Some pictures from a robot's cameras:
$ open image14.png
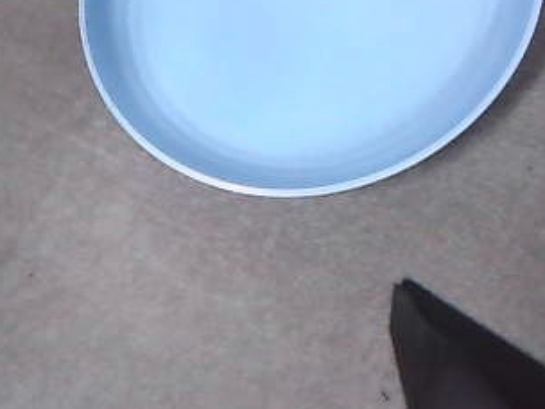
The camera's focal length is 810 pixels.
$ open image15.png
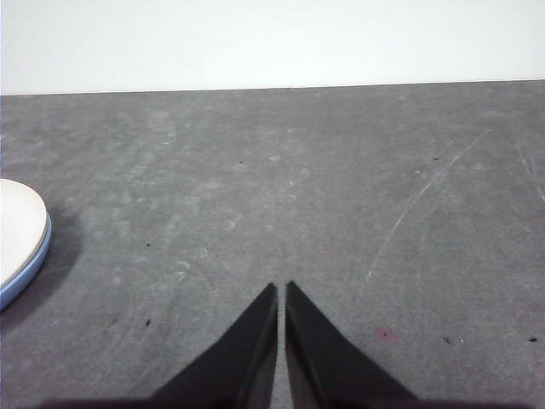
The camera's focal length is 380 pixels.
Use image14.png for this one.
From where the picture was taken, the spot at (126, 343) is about 0.35 meters away.
